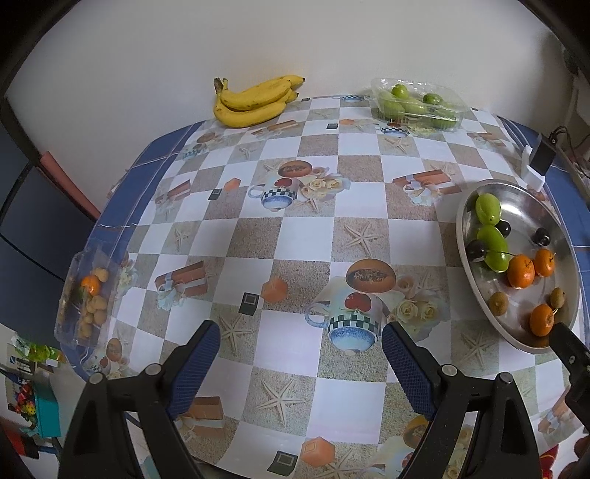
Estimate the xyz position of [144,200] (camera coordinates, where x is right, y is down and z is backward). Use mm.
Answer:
(-340, -130, -404)

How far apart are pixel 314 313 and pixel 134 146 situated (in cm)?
89.2

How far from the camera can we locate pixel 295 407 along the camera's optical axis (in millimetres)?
182

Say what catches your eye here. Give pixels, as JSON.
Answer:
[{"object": "bowl", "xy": [524, 206]}]

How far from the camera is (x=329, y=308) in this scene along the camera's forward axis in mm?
222

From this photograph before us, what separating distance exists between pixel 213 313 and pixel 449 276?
10.66 inches

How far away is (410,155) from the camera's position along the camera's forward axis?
29.6 cm

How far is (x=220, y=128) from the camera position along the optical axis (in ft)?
1.525

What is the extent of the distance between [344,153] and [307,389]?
1.071 feet

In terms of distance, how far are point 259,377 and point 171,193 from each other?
36.8 centimetres

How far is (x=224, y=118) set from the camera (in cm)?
42.2

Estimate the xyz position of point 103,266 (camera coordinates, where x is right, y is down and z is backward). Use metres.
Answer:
(-0.362, 0.013, -0.304)

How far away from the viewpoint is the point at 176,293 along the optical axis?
0.271 metres

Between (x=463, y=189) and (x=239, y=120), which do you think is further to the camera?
(x=239, y=120)

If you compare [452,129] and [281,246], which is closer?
[281,246]

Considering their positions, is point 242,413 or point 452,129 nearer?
point 242,413

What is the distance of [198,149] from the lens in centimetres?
44.0

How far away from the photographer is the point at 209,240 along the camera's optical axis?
30.0 cm
